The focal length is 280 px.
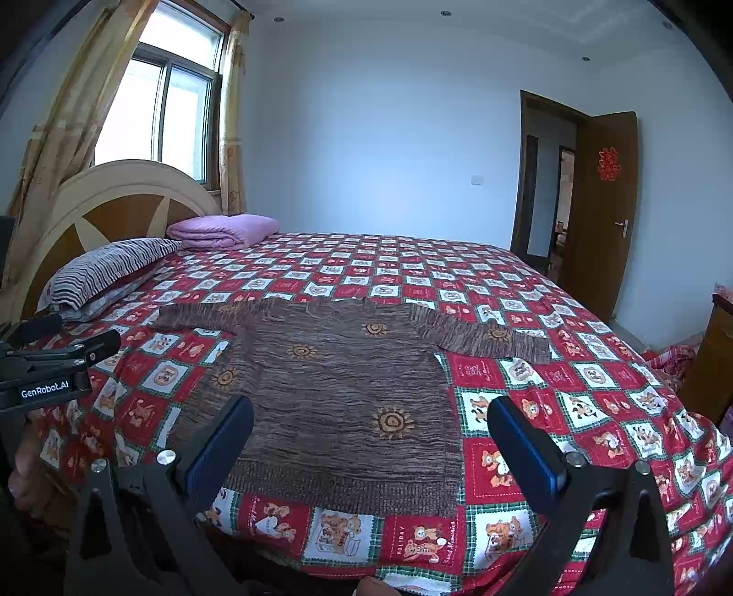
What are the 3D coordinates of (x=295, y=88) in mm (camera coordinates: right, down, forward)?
(-663, -2049, 1859)

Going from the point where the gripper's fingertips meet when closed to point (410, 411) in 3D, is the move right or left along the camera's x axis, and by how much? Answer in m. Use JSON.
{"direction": "right", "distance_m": 0.056}

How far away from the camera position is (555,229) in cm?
379.9

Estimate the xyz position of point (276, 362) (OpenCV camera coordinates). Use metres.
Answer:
(-0.160, 0.081, 0.462)

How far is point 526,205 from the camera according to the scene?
11.296 ft

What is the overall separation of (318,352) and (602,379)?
1.856 feet

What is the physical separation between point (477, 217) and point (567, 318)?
76.87 inches

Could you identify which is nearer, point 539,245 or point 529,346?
point 529,346

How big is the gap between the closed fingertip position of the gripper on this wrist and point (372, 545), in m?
0.224

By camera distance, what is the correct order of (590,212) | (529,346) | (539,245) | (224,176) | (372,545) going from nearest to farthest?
(372,545), (529,346), (224,176), (590,212), (539,245)

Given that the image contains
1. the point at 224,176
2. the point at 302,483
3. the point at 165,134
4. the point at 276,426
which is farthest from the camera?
the point at 224,176

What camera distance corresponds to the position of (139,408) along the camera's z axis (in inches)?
12.75

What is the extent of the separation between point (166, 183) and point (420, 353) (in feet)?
5.217

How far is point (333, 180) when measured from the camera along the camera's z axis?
2246 mm

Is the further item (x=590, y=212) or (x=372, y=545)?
(x=590, y=212)

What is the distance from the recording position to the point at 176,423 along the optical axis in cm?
31.6

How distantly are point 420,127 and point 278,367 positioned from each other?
240.6cm

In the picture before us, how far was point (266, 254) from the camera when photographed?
1.154 meters

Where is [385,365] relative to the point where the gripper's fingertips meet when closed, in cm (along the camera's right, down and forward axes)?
(2.5, 4.6, 33.7)

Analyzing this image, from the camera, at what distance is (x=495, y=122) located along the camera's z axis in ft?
6.314

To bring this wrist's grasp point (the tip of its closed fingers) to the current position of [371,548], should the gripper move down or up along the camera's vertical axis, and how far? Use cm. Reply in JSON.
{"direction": "down", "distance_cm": 20.6}

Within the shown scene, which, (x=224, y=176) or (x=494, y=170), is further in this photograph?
(x=494, y=170)

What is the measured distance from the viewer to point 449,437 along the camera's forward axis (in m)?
0.334

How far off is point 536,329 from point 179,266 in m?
1.304

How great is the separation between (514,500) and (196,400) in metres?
0.463

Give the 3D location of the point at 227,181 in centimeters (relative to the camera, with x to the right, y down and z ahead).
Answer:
(-101.7, -96.2, 167.7)

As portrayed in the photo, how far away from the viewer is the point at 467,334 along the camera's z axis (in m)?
0.572
